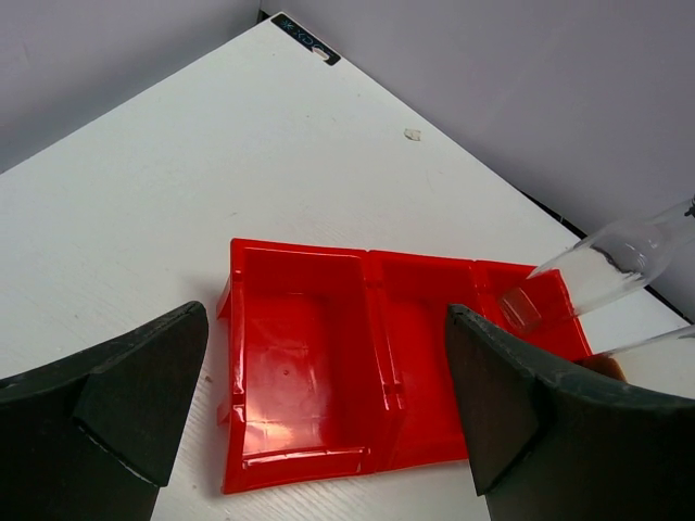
Is the point at x=583, y=299 set back farther from the camera than the point at x=631, y=24? Reply YES or NO.
Answer:
NO
Which of the point at x=333, y=461 or the point at x=210, y=87 is the shorter distance from the camera?
Answer:
the point at x=333, y=461
From where the camera sits, does the point at x=455, y=241 lie nearer than the point at x=630, y=369? Reply YES or NO.
Answer:
NO
